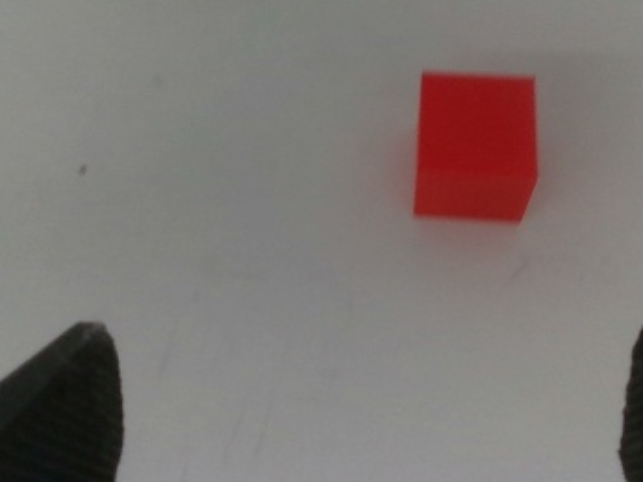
**What is the forward (approach-axis) distance from the jaw tips to the red cube near (x=477, y=112)?
A) 0.161 m B) 0.244 m C) 0.369 m**
B

**does the tool need to go right to center on the red cube near (x=477, y=112)
A) Yes B) No**
A

